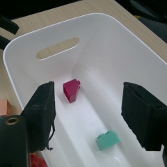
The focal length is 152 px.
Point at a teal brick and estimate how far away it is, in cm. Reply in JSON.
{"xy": [108, 139], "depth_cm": 25.2}
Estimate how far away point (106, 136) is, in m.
0.25
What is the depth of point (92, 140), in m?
0.28
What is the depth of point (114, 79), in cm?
30.5
